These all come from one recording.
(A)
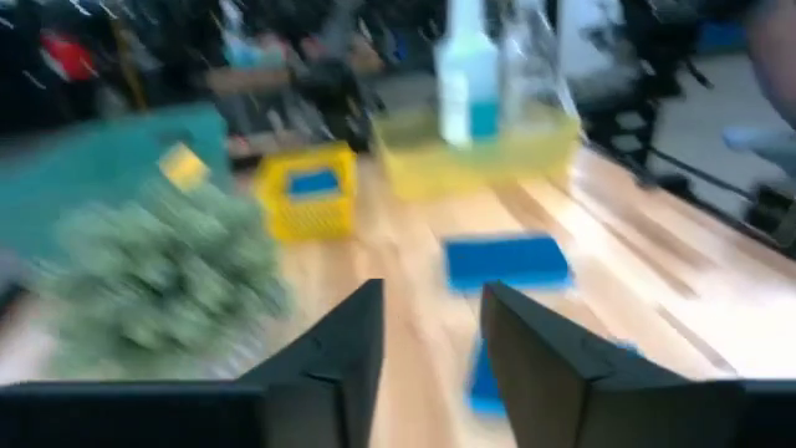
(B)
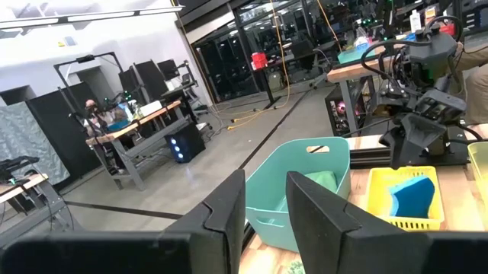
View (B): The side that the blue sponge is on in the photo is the right.
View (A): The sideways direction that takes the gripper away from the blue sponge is left.
